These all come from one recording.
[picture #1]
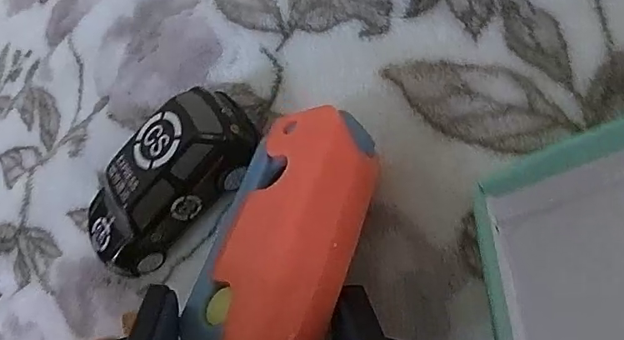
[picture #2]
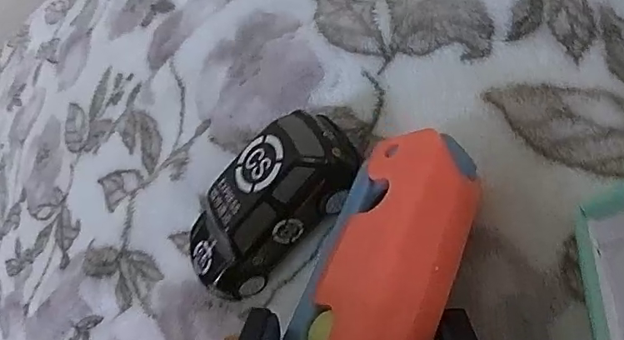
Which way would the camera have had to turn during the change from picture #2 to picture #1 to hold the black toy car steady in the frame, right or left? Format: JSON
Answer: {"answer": "left"}
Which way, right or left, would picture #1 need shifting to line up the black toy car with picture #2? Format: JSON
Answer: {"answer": "right"}
